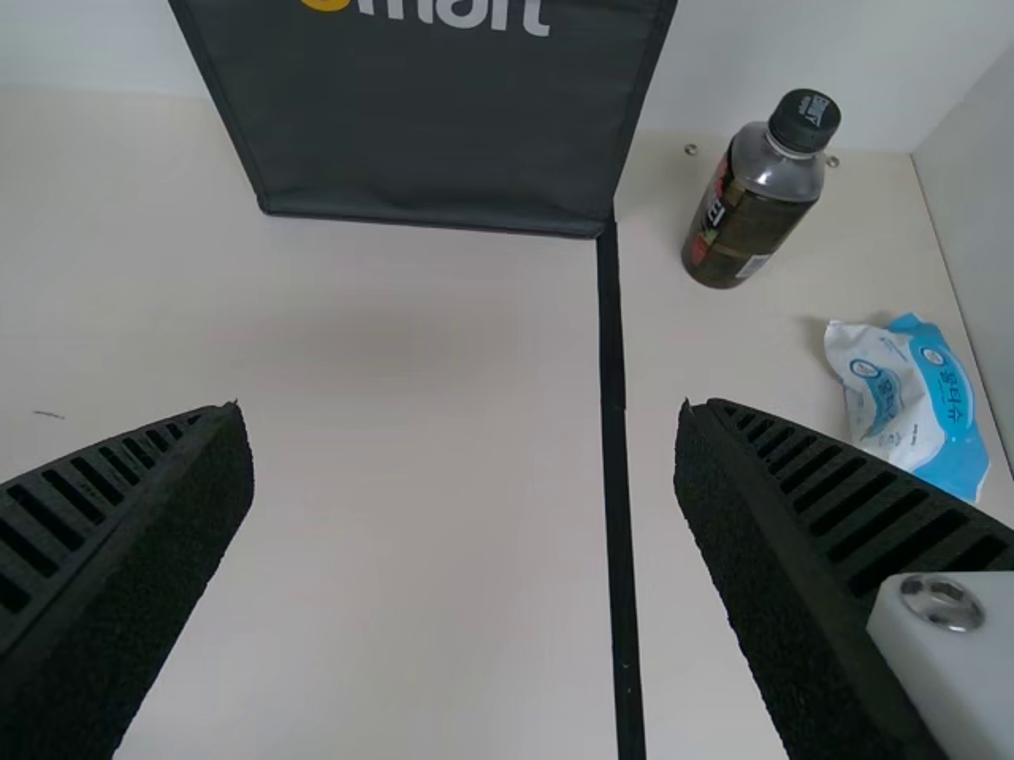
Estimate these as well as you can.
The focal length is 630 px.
1. Give three numbers, x, y, z, in centimetres: the position of the black strip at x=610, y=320 relative to the camera, with axes x forward, y left, z up.
50.6, -8.3, 4.8
2. Relative to the camera, what is the 3D location of the bottle? Give three values in centimetres along the axes x forward, y left, z up.
41.5, -17.5, 13.5
